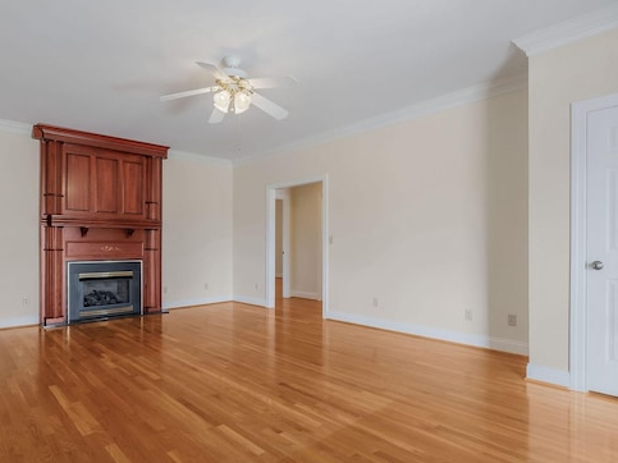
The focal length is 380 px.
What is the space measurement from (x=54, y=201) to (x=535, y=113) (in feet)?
17.7

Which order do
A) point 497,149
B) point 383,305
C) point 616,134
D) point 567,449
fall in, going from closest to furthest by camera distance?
point 567,449
point 616,134
point 497,149
point 383,305

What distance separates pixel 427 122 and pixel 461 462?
141 inches

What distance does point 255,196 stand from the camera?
6731 millimetres

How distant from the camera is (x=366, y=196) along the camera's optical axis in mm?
5097

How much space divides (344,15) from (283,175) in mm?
3579

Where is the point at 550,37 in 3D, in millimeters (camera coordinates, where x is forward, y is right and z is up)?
(3121, 1791, 1445)

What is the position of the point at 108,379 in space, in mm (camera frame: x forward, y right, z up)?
(2857, -1603, -1178)

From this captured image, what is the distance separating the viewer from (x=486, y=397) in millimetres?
2788

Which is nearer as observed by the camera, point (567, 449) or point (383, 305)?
point (567, 449)

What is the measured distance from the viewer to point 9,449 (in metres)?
1.81

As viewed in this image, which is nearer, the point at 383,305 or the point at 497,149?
the point at 497,149

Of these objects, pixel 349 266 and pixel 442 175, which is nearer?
pixel 442 175

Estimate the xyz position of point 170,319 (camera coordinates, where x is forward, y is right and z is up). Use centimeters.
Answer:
(532, -201, -127)

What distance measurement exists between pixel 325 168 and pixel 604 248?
3.41 meters

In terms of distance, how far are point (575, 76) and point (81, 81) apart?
4.16 m

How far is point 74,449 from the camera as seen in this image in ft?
6.08

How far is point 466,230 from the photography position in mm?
4246

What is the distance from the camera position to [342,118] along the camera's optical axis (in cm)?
495

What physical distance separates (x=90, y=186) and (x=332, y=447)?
4.84 meters

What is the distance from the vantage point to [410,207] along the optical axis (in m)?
4.68

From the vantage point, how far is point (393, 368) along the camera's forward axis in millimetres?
3346

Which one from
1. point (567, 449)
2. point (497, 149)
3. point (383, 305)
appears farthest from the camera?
point (383, 305)
